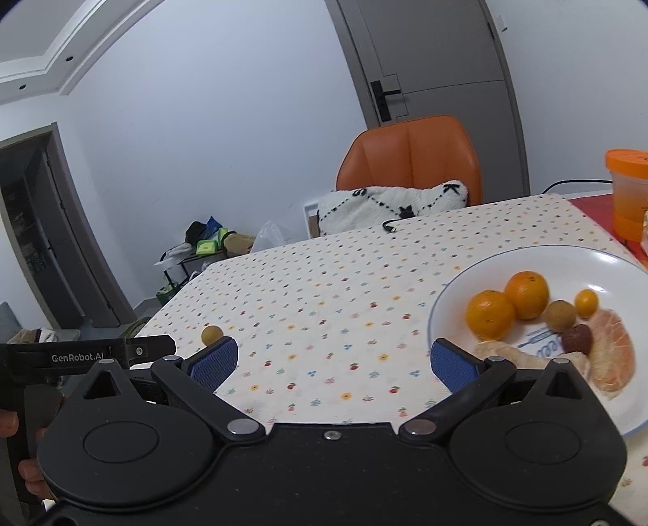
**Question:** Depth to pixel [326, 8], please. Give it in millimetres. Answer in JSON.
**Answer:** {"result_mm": 1209}

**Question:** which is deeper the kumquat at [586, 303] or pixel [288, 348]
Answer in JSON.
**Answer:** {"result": "pixel [288, 348]"}

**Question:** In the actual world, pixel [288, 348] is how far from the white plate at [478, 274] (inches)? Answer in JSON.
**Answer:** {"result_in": 7.5}

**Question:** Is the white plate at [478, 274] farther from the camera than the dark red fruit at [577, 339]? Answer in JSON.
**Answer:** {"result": true}

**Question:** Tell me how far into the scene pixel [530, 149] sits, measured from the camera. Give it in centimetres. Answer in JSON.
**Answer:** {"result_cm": 129.7}

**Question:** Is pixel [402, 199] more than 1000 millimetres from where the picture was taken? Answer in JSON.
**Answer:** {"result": false}

